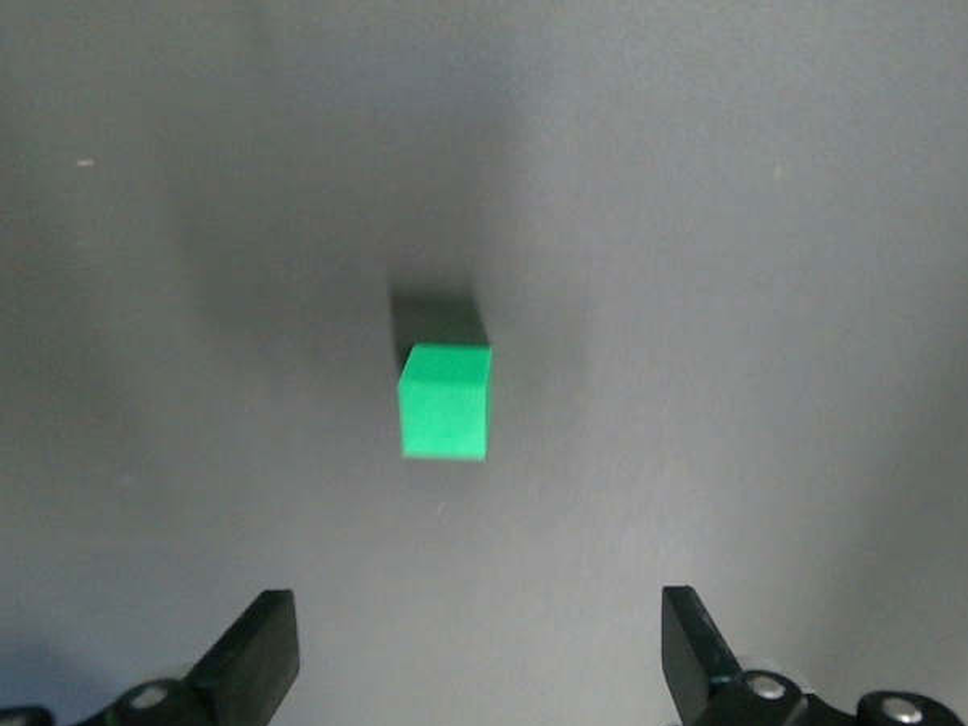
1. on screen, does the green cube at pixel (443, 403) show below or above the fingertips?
Above.
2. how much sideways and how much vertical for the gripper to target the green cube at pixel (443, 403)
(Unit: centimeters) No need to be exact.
2 centimetres left; 5 centimetres up.
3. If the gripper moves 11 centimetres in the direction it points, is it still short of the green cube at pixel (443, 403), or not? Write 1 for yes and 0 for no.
0
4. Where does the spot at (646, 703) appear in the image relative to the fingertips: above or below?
Below.
